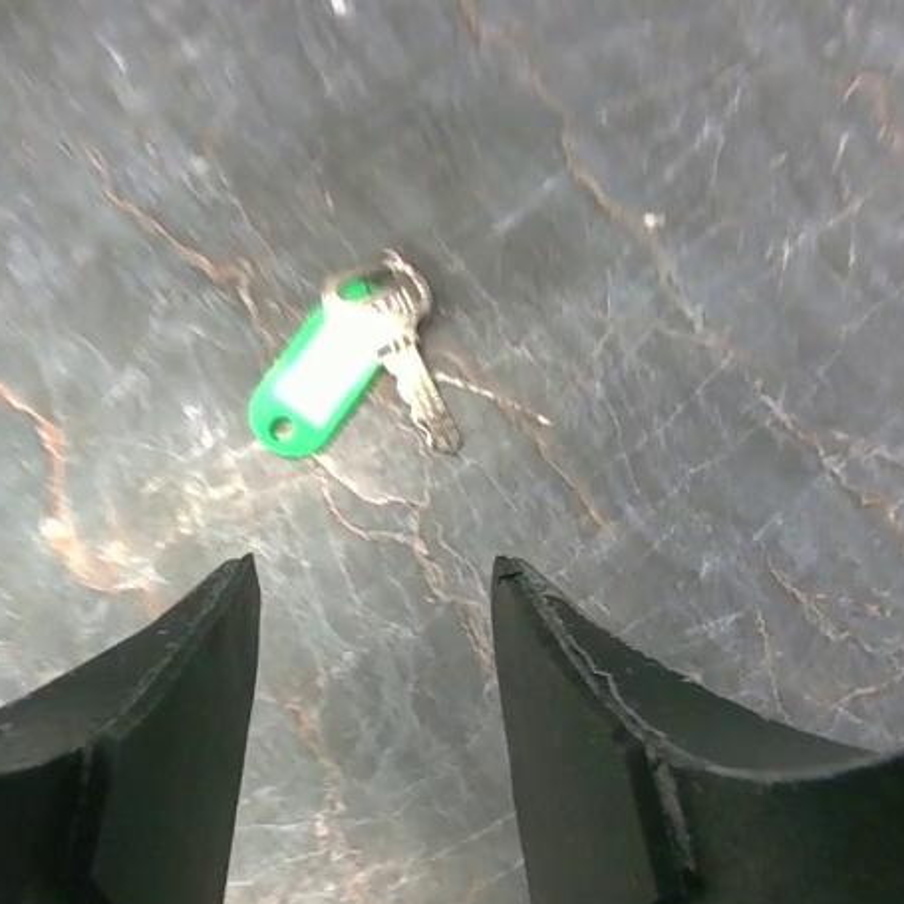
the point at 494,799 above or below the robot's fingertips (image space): below
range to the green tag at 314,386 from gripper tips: 8 cm
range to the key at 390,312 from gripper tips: 9 cm
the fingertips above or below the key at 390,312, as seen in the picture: below
